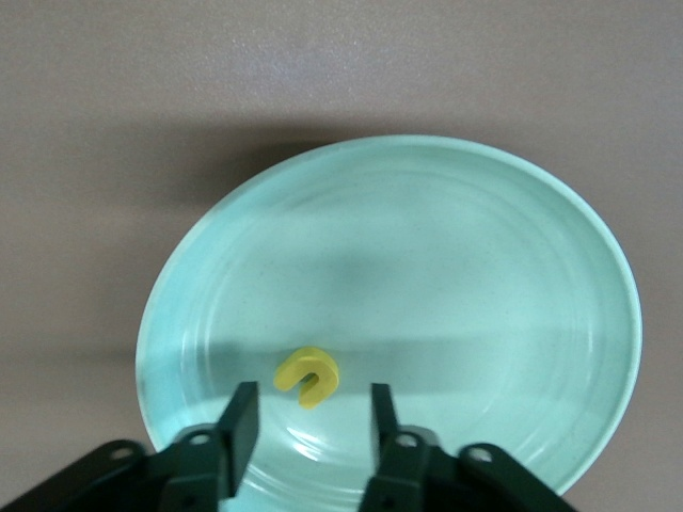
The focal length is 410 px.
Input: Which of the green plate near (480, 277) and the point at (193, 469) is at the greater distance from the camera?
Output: The more distant is the green plate near (480, 277).
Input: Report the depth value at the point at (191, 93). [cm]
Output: That's 14.8 centimeters.
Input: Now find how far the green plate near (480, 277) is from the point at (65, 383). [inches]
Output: About 7.5 inches, straight-line.
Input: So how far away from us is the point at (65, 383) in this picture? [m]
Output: 0.186 meters or so.
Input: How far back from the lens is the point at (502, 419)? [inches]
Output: It's 7.5 inches away.
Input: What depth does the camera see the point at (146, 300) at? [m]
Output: About 0.174 meters.
